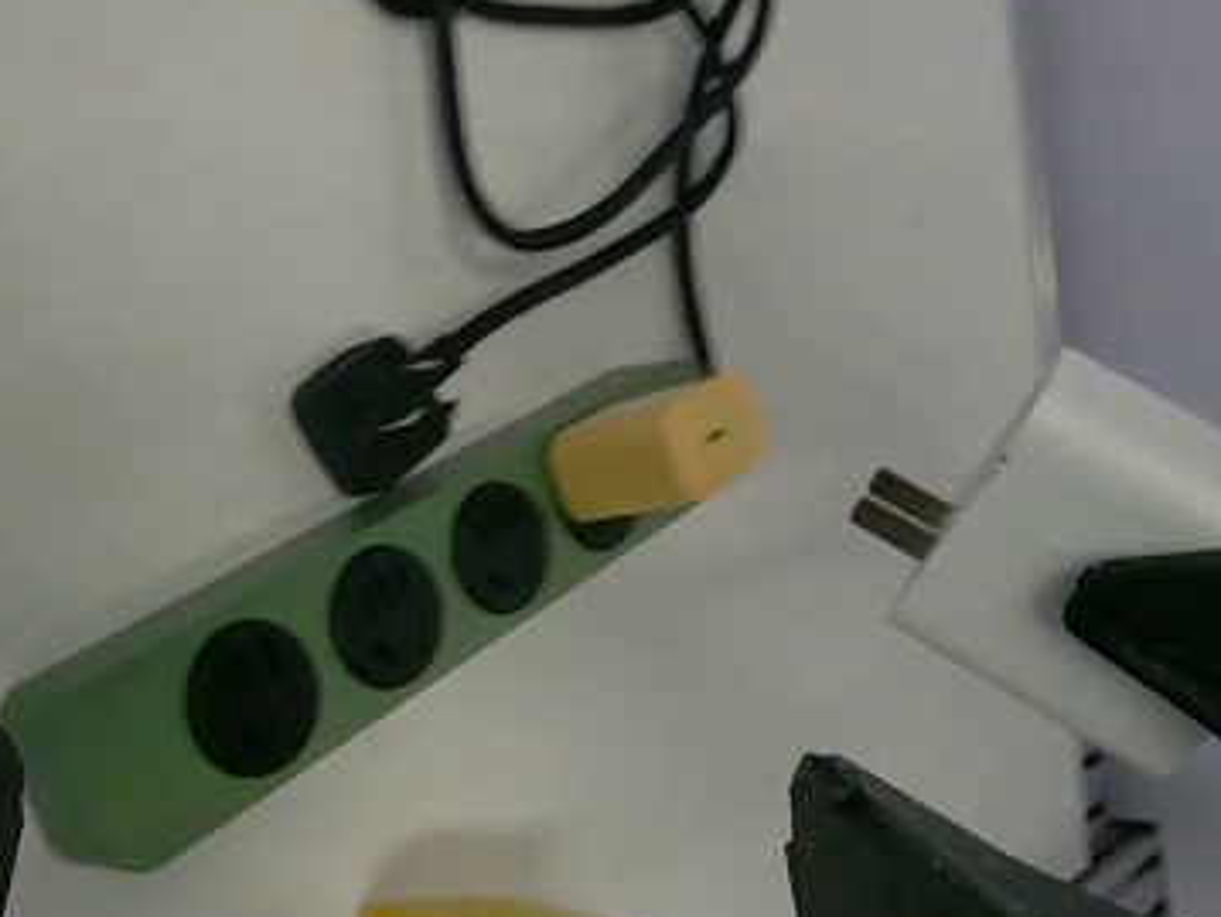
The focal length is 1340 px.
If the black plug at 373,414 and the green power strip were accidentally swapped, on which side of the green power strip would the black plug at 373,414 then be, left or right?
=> Left
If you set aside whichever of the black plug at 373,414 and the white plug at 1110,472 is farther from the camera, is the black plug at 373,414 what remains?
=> No
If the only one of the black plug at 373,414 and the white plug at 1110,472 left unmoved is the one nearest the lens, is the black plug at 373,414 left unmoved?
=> No
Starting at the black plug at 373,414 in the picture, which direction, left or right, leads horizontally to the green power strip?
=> Left
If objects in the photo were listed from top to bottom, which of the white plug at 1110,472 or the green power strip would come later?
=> The green power strip
